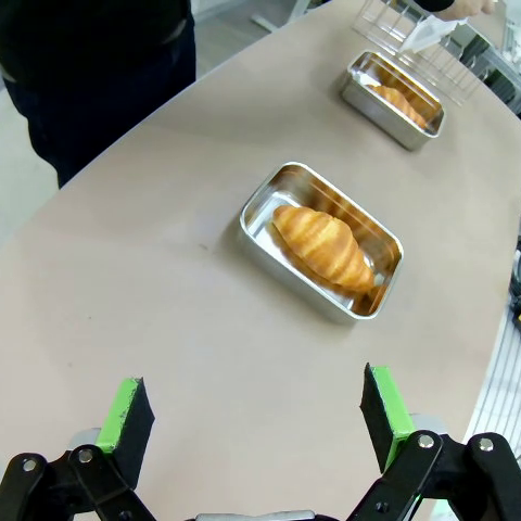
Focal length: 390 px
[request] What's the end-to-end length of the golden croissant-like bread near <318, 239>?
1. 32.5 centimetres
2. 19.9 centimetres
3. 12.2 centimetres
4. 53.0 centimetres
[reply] 3
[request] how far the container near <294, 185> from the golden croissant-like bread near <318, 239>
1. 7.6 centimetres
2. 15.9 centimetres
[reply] 1
